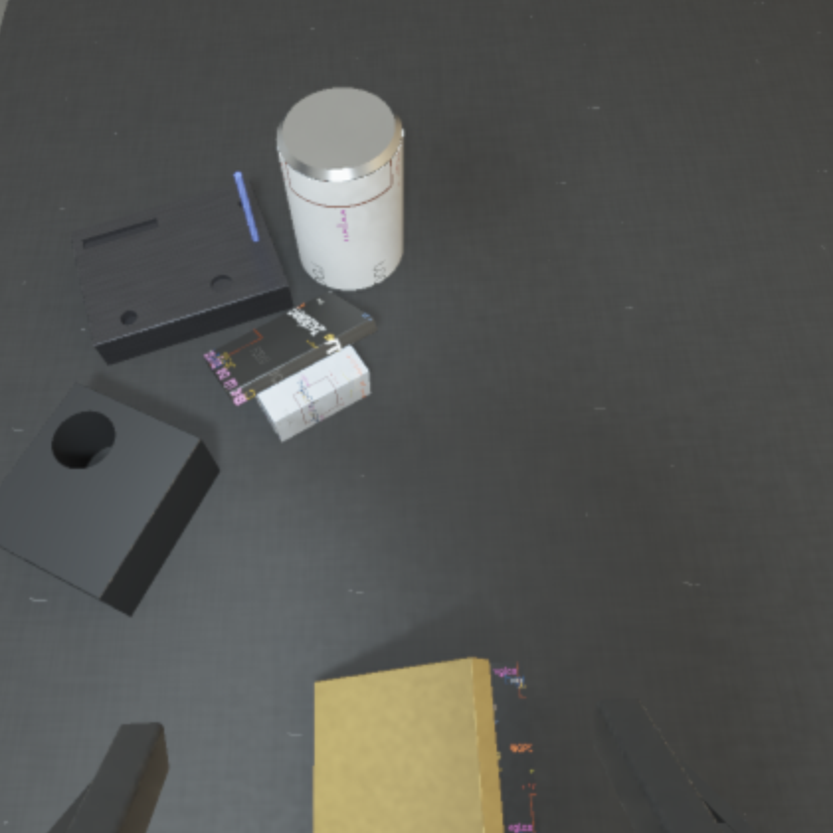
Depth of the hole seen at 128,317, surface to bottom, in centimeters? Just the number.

0.7

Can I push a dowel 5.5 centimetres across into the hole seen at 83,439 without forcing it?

no

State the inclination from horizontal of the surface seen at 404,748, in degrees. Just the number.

44

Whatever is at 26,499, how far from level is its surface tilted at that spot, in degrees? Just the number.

0

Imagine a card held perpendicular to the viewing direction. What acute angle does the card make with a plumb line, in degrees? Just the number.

63

